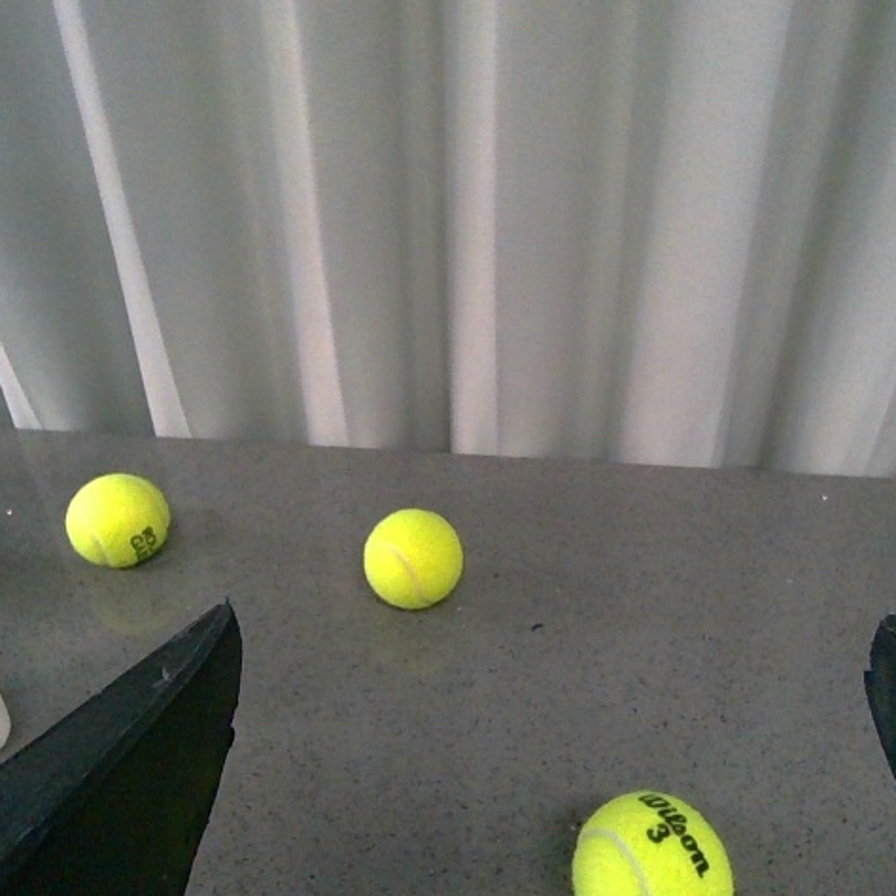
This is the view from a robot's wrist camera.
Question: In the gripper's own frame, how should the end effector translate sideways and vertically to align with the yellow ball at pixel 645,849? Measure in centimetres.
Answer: 5.9 cm right and 21.9 cm down

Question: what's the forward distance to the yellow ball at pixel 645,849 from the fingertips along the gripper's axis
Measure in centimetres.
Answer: roughly 10.9 cm

